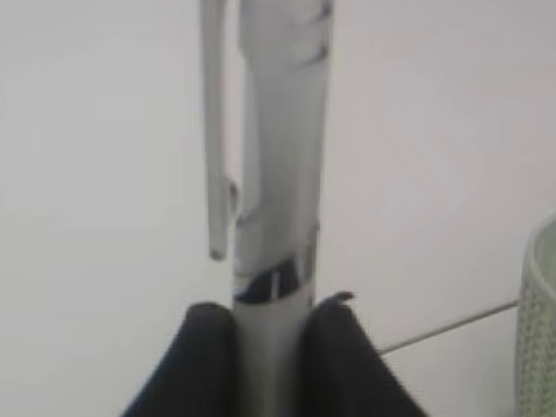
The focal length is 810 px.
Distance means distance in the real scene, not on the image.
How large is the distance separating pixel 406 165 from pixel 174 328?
18.7 centimetres

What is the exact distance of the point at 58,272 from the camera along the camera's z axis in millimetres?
386

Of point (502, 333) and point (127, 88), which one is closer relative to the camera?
point (502, 333)

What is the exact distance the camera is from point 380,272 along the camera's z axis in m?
0.398

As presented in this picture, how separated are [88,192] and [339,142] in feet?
0.508

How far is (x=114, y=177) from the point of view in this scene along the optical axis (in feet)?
1.491

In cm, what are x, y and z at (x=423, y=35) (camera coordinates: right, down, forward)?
(11.5, -13.7, 63.8)

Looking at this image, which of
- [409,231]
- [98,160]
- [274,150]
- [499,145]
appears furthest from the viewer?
[499,145]

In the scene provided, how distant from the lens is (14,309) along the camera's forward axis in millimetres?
366

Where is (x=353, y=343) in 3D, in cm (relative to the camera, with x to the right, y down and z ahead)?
(1.0, 1.7, 10.5)

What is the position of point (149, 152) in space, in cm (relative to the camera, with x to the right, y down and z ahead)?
(-7.6, -3.3, 47.7)

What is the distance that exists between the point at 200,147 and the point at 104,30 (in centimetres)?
18.6

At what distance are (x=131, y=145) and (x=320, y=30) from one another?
400 mm

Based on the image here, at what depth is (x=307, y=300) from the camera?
0.364 feet

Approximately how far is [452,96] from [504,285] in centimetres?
19.5

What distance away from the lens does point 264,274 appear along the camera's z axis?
106 mm

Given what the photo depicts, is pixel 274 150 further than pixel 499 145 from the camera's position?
No

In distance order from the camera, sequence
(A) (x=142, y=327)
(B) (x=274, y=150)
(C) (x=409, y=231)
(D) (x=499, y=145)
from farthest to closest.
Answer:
(D) (x=499, y=145), (C) (x=409, y=231), (A) (x=142, y=327), (B) (x=274, y=150)

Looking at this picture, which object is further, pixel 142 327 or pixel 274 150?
pixel 142 327

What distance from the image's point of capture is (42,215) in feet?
1.385

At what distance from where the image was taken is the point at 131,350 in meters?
0.349

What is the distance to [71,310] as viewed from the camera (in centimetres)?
36.6

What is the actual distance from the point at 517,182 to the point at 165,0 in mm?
344
